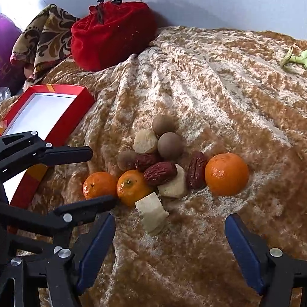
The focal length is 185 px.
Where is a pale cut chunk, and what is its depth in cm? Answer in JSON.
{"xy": [152, 214], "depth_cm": 13.4}
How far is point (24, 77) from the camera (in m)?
0.412
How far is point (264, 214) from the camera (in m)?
0.125
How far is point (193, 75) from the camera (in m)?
0.200
